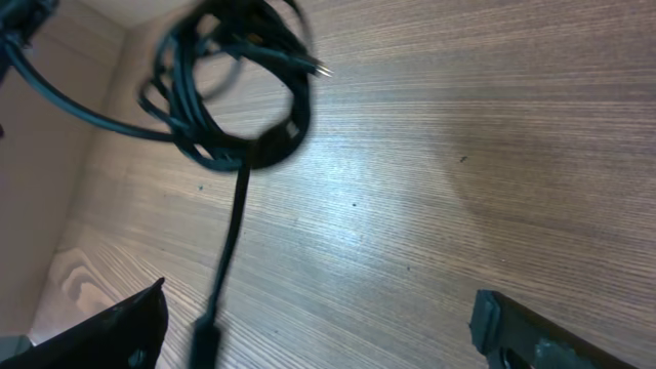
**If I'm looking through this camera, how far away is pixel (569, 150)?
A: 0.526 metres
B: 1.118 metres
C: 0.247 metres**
C

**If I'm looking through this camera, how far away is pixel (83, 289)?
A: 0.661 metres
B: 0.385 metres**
A

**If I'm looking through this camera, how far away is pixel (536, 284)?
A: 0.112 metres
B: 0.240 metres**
B

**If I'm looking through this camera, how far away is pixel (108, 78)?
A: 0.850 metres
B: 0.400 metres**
A

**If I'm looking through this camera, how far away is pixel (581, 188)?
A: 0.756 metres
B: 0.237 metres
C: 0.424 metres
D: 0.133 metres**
B

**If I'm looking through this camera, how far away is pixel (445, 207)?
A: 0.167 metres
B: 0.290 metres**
B

